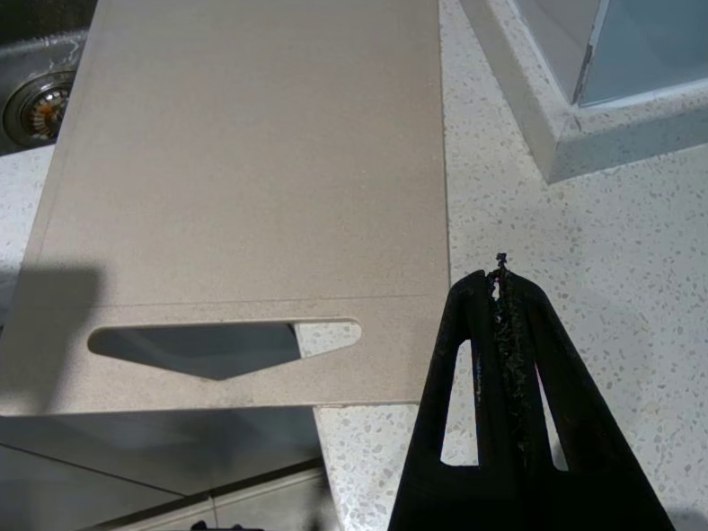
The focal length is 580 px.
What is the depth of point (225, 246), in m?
0.340
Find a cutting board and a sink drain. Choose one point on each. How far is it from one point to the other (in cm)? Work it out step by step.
Cutting board: pixel (243, 203), depth ≈ 35.3 cm
Sink drain: pixel (36, 106), depth ≈ 72.0 cm
Gap in the image plane ≈ 43.4 cm
Depth gap = 72.0 − 35.3 = 36.7 cm
Straight-line distance = √(gap in the image plane² + depth gap²) = √(43.4² + 36.7²) = 56.8 cm
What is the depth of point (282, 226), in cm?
34.6
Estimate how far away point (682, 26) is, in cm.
29.6
